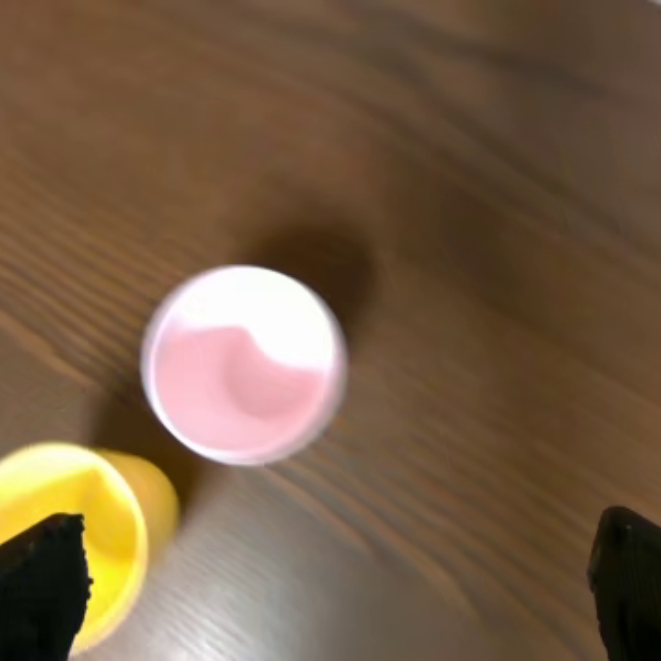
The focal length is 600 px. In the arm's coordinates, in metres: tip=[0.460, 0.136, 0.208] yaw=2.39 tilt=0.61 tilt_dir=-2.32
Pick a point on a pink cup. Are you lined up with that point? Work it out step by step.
Pink cup: at (243, 366)
Where the gripper would land if lowered straight down: (325, 459)
Offset right in the image ≈ -0.039 m
Offset up in the image ≈ 0.044 m
Image right, in the arm's axes = (cos(yaw), sin(yaw)) = (cos(2.39), sin(2.39)) = (-0.731, 0.683)
Image up, in the arm's axes = (-sin(yaw), cos(yaw)) = (-0.683, -0.731)
Move = offset right * image right + offset up * image up = -0.039 * (-0.731, 0.683) + 0.044 * (-0.683, -0.731) = (-0.002, -0.059) m
Goal = tip + move = (0.460, 0.136) + (-0.002, -0.059) = (0.458, 0.077) m
Distance to move = sqrt((-0.002)^2 + (-0.059)^2) = 0.059 m
Lined up (within 0.02 m)? 0.059 >= 0.02, so no
